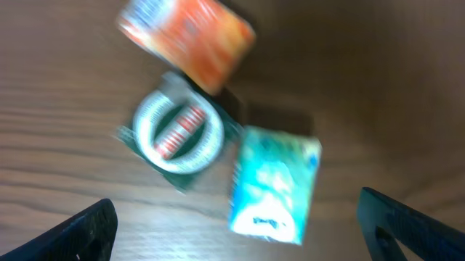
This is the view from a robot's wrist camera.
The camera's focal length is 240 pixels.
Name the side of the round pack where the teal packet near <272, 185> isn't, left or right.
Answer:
left
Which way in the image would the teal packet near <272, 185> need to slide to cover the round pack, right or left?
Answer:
left
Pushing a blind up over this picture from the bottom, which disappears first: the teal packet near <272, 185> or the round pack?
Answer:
the teal packet
